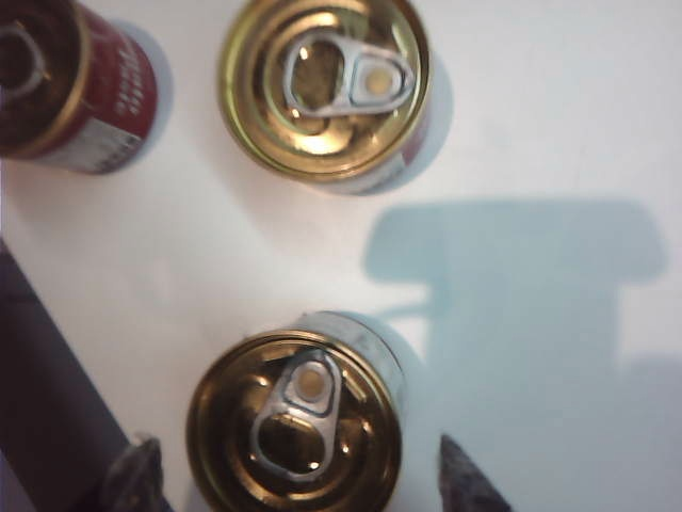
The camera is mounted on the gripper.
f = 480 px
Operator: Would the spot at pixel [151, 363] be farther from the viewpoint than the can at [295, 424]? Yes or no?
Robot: yes
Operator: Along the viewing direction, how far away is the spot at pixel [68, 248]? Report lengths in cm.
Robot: 17
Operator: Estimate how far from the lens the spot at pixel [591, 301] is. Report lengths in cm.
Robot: 14
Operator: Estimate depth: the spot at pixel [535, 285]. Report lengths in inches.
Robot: 6
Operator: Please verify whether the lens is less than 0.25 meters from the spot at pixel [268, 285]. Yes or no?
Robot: yes
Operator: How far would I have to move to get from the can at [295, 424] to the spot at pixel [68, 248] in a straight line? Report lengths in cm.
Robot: 11
